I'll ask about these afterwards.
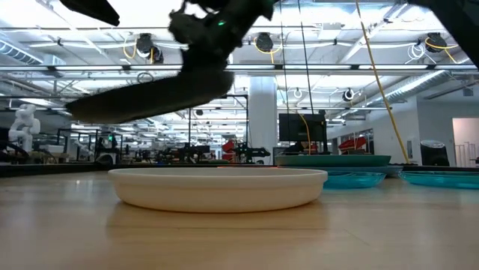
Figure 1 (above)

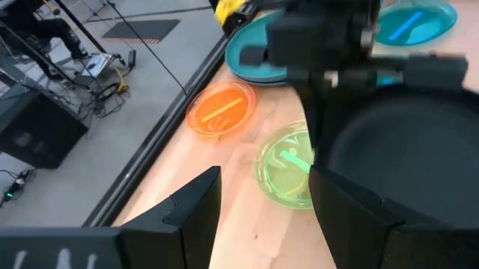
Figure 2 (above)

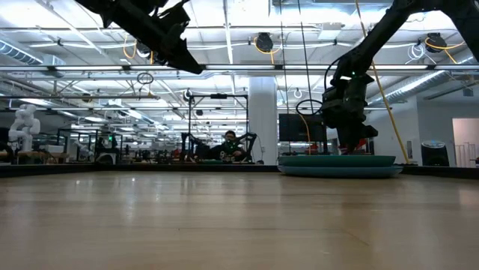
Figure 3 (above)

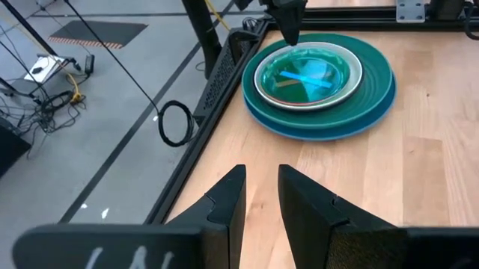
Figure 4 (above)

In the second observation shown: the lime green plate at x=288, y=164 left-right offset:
right by 7 cm
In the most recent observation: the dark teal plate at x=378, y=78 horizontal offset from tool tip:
right by 21 cm
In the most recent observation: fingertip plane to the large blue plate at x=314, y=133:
26 cm
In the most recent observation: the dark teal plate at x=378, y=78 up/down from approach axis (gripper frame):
up by 1 cm
